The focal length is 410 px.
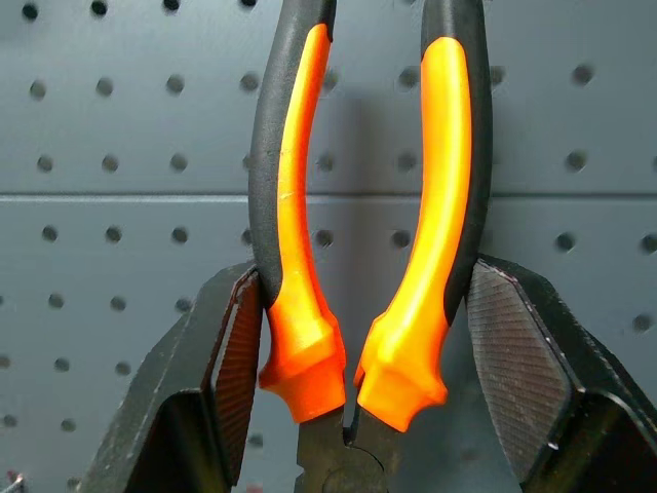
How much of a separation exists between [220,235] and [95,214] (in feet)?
0.146

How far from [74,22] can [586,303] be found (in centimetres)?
18.7

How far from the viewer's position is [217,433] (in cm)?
6.3

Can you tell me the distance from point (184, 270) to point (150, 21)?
8.1 cm

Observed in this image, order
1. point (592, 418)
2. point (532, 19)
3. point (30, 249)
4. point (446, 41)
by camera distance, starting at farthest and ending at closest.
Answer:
point (30, 249) → point (532, 19) → point (446, 41) → point (592, 418)

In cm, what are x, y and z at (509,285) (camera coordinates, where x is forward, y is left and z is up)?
(7.5, -3.5, -0.7)

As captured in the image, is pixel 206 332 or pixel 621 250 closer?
pixel 206 332

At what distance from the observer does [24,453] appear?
0.157m

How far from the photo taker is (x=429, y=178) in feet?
0.275

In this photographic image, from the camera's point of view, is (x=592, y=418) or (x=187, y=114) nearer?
(x=592, y=418)

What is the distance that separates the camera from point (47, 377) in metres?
0.150

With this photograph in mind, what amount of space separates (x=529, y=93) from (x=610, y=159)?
1.23 inches

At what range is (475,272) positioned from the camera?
8.7 cm

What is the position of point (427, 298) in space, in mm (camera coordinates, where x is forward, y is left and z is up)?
(81, -21, -10)

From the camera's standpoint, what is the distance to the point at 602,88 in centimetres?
11.6

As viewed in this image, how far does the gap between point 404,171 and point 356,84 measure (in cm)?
3.0

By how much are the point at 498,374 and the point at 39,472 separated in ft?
0.588

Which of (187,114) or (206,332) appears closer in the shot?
(206,332)

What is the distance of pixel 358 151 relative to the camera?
12.6 centimetres

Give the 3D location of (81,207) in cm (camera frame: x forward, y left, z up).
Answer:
(13.7, 8.3, 1.3)

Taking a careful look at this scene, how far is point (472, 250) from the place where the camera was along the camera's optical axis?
0.083 meters

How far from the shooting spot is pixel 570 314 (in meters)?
0.068

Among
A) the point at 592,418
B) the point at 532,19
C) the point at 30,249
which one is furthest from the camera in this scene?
the point at 30,249
